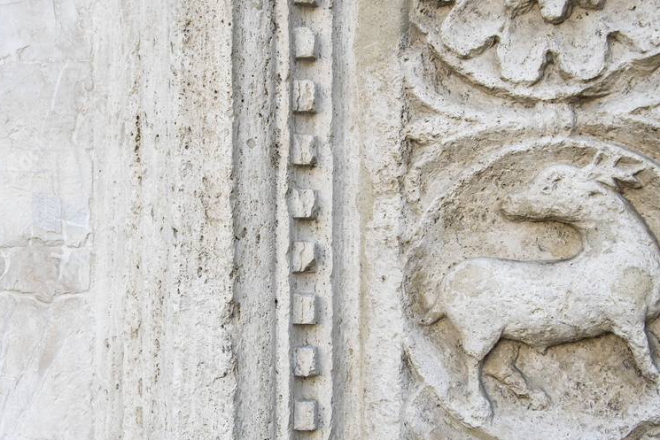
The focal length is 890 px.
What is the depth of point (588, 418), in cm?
85.4
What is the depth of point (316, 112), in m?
0.883
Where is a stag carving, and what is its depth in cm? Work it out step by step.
Pixel: (564, 283)
Edges: (463, 347), (641, 220)
Apparent span = √((641 - 463)² + (347 - 220)²) = 219 px
Physical span ≈ 20.7 cm
Depth = focal length · physical span / apparent span = 890 · 20.7 / 219 = 84.1 cm
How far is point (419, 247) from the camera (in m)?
0.877
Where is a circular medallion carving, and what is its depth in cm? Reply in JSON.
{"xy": [562, 297], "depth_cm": 83.0}
